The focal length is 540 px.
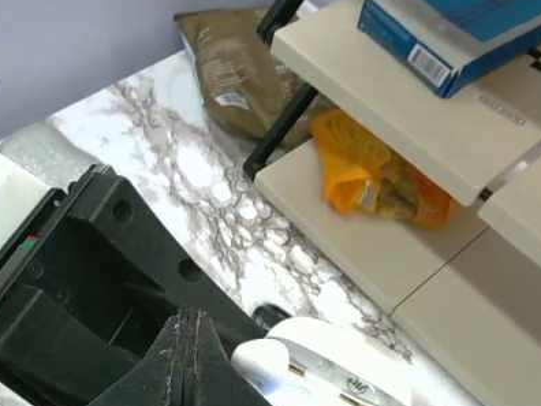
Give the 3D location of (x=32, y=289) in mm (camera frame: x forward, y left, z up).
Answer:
(150, 70, -25)

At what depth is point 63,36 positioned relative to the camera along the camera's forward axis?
71.7 cm

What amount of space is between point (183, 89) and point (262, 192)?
8.70 inches

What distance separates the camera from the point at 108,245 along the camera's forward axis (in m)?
0.172

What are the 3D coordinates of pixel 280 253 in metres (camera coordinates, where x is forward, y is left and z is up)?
(0.642, -0.011, -0.061)

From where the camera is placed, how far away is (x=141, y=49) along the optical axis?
32.67 inches

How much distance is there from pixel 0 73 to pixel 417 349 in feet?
2.022

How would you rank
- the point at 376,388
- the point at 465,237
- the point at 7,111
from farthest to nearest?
the point at 7,111 → the point at 465,237 → the point at 376,388

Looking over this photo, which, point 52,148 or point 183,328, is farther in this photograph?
point 52,148

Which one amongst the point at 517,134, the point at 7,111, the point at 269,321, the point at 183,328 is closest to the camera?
the point at 183,328

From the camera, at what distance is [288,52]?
1.657 ft

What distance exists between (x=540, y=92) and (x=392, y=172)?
0.165 meters

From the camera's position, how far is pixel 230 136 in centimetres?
74.3

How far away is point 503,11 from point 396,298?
0.292m

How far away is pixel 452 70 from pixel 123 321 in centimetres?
36.3

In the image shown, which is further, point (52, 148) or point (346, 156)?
point (52, 148)

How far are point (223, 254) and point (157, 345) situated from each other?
0.520 meters

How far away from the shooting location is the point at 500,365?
560mm

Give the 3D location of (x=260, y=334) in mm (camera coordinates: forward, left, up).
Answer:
(191, 4, -47)

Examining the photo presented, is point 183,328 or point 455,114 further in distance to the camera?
point 455,114

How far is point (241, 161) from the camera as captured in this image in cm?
71.7

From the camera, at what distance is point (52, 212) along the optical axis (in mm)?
181

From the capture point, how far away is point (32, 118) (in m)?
0.763
